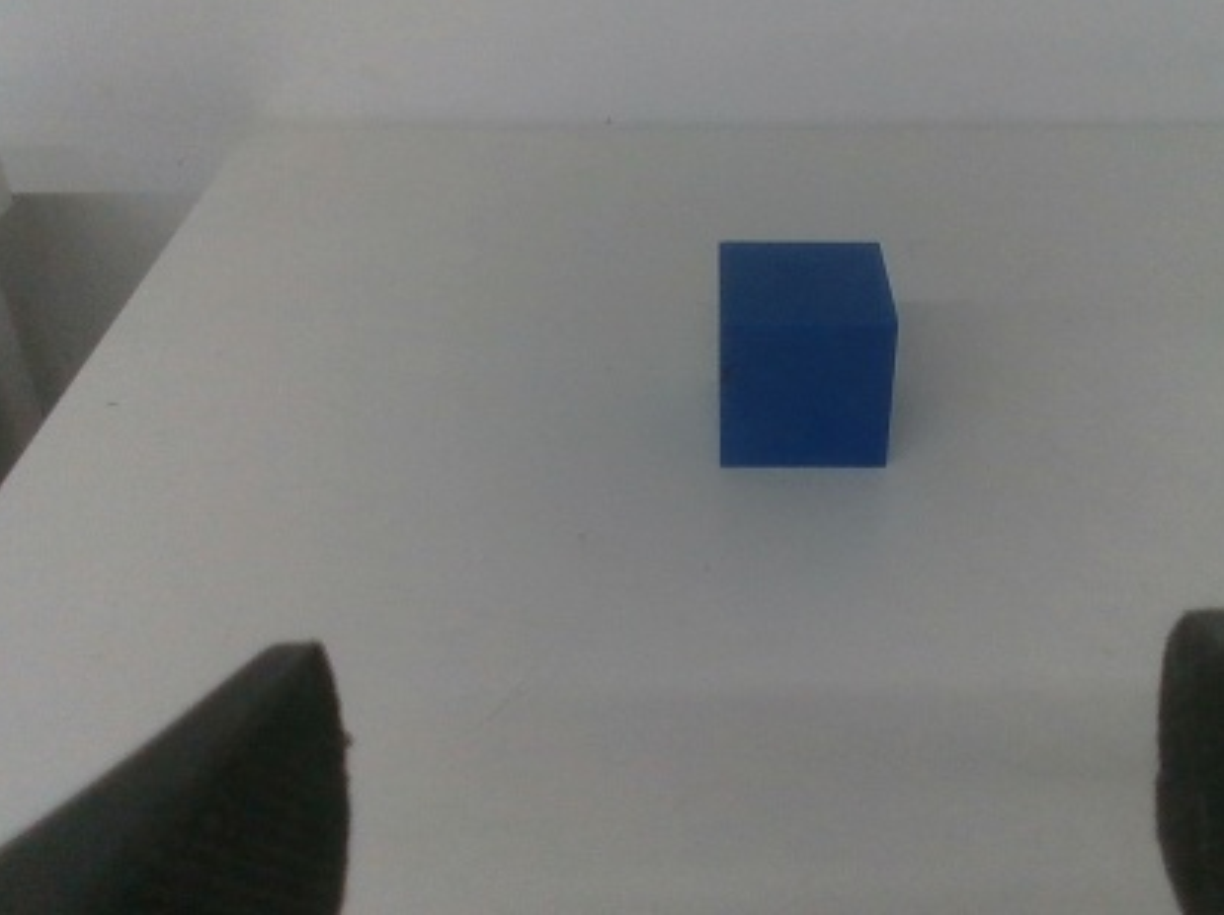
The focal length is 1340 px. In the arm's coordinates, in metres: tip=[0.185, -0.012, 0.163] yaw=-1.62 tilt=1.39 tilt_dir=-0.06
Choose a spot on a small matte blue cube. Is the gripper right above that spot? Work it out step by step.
Small matte blue cube: at (810, 312)
Where the gripper would land: below the image
Offset right in the image ~ 0.026 m
Offset up in the image ~ 0.242 m
Image right, in the arm's axes = (cos(yaw), sin(yaw)) = (cos(-1.62), sin(-1.62)) = (-0.049, -0.999)
Image up, in the arm's axes = (-sin(yaw), cos(yaw)) = (0.999, -0.049)
Move = offset right * image right + offset up * image up = 0.026 * (-0.049, -0.999) + 0.242 * (0.999, -0.049) = (0.240, -0.038) m
Goal = tip + move = (0.185, -0.012) + (0.240, -0.038) = (0.425, -0.050) m
Length of the move = sqrt(0.240**2 + (-0.038)**2) = 0.243 m
Lined up (within 0.02 m)? 0.243 >= 0.02, so no
